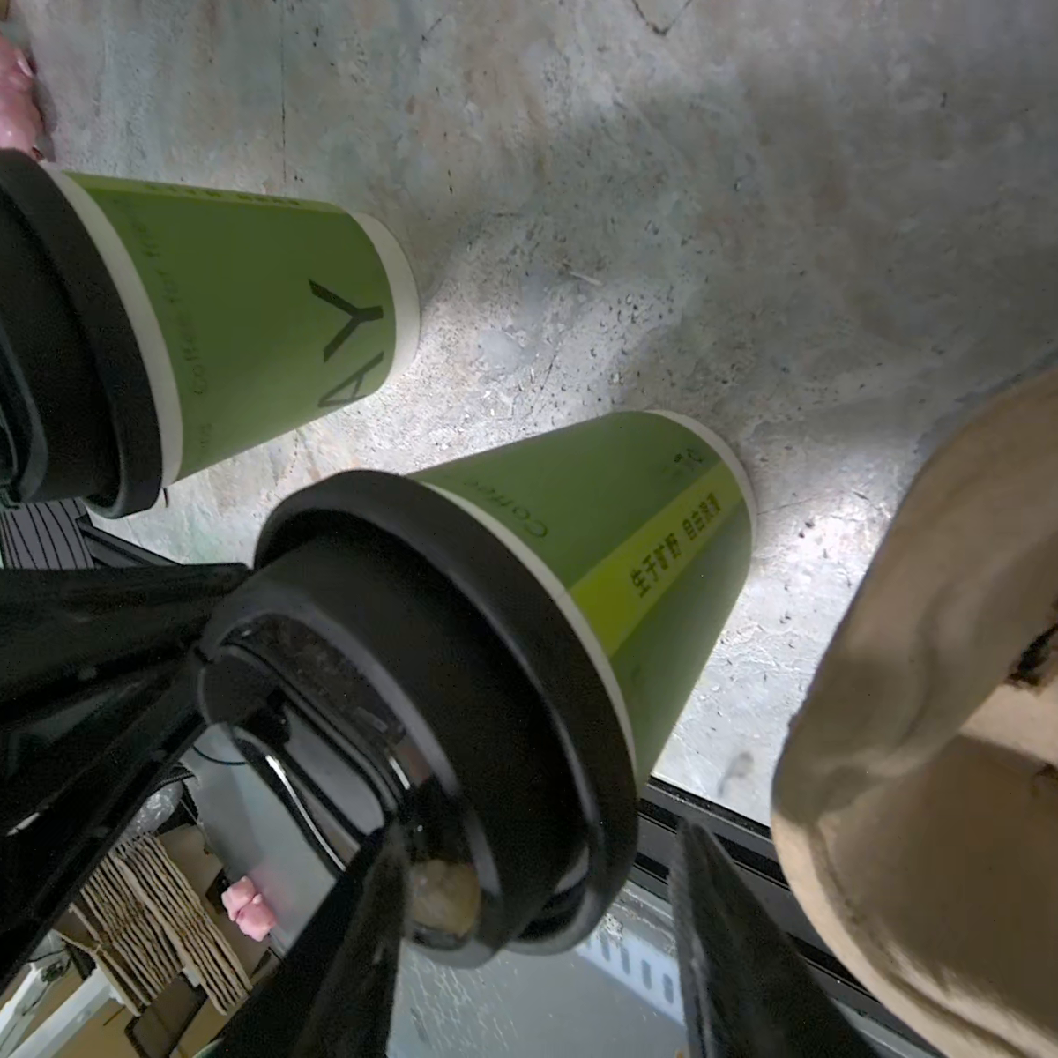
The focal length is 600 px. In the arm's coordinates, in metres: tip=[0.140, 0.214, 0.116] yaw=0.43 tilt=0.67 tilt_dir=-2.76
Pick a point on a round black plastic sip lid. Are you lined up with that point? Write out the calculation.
Round black plastic sip lid: at (40, 339)
Going straight down, the gripper lands at: (530, 861)
Error right in the picture: about -0.130 m
Error up in the picture: about 0.064 m
Picture right, in the arm's axes = (cos(yaw), sin(yaw)) = (cos(0.43), sin(0.43)) = (0.909, 0.417)
Picture up, in the arm's axes = (-sin(yaw), cos(yaw)) = (-0.417, 0.909)
Move = error right * picture right + error up * picture up = -0.130 * (0.909, 0.417) + 0.064 * (-0.417, 0.909) = (-0.145, 0.004) m
Goal = tip + move = (0.140, 0.214) + (-0.145, 0.004) = (-0.005, 0.218) m
Length of the move = sqrt((-0.145)^2 + 0.004^2) = 0.145 m
Lined up (within 0.02 m)? 0.145 >= 0.02, so no
